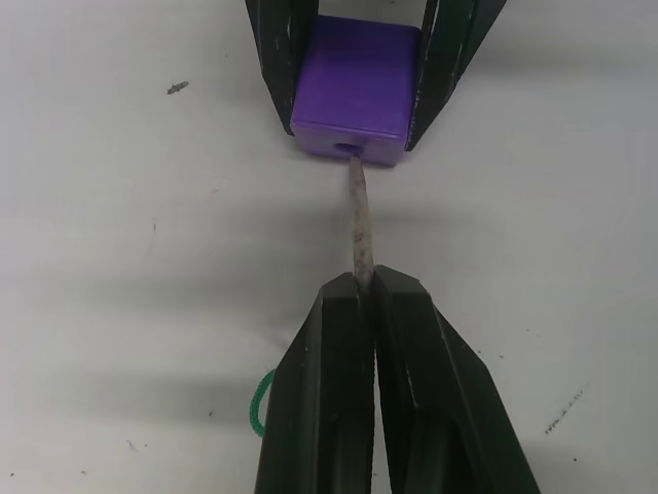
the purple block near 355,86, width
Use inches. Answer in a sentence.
To grasp the purple block near 355,86, the gripper must open about 1.2 inches.
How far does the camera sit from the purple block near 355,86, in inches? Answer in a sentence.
Relative to the camera, the purple block near 355,86 sits at a depth of 4.1 inches.
